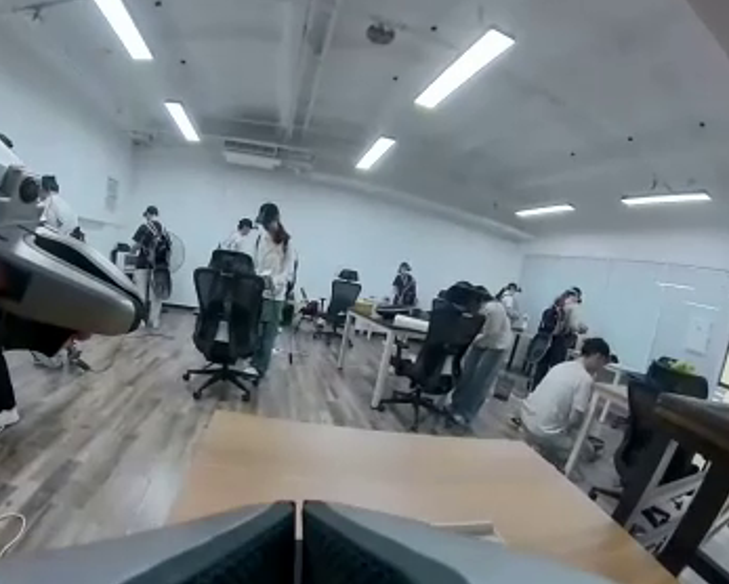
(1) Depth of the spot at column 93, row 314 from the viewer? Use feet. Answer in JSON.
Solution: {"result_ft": 0.4}
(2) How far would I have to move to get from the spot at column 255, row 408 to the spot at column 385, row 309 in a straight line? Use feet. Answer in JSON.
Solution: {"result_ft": 5.1}
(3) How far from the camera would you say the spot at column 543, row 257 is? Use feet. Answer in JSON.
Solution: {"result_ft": 20.1}
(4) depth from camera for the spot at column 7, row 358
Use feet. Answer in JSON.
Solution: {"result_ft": 5.5}
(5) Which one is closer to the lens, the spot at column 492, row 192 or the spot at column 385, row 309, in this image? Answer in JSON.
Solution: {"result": "spot at column 385, row 309"}
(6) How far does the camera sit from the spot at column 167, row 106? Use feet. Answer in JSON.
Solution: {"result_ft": 10.3}
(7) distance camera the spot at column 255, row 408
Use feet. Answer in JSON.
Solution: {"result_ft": 7.2}
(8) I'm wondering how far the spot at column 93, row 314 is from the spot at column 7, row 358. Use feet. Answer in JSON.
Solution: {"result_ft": 11.1}
